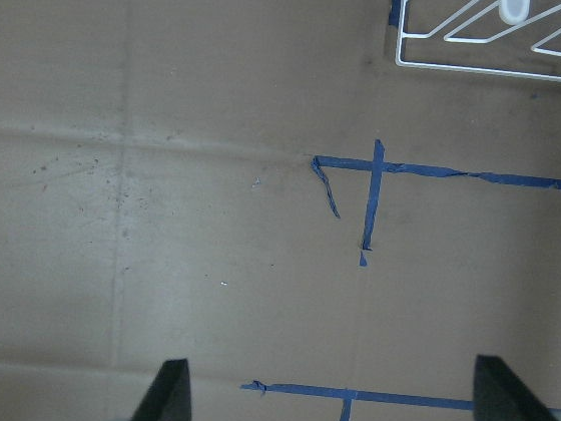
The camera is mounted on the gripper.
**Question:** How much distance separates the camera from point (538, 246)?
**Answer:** 468 mm.

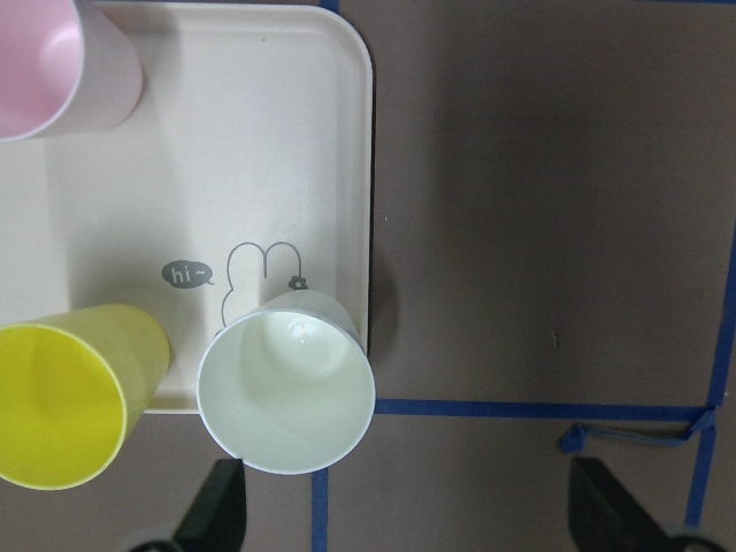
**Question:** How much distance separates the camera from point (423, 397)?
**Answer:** 321 mm.

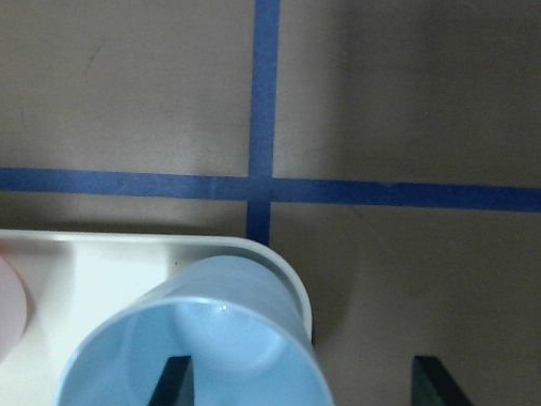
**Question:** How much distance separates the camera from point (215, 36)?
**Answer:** 196 mm.

